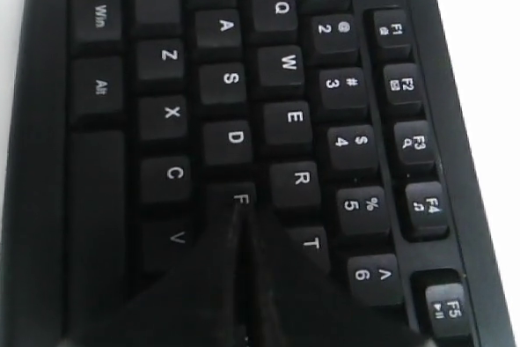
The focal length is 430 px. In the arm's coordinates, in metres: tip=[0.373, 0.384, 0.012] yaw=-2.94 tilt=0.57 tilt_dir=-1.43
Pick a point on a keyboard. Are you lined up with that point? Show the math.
Keyboard: pixel (230, 84)
Spot straight below the gripper: (242, 256)
Error right in the image ≈ -0.005 m
Error up in the image ≈ 0.052 m
Image right, in the arm's axes = (cos(yaw), sin(yaw)) = (cos(-2.94), sin(-2.94)) = (-0.980, -0.200)
Image up, in the arm's axes = (-sin(yaw), cos(yaw)) = (0.200, -0.980)
Move = error right × image right + error up × image up = -0.005 × (-0.980, -0.200) + 0.052 × (0.200, -0.980) = (0.015, -0.050) m
Goal = tip + move = (0.373, 0.384) + (0.015, -0.050) = (0.388, 0.334) m
Distance to move = √(0.015² + (-0.050)²) = 0.052 m
Lined up (within 0.02 m)? 0.052 ≥ 0.02, so no
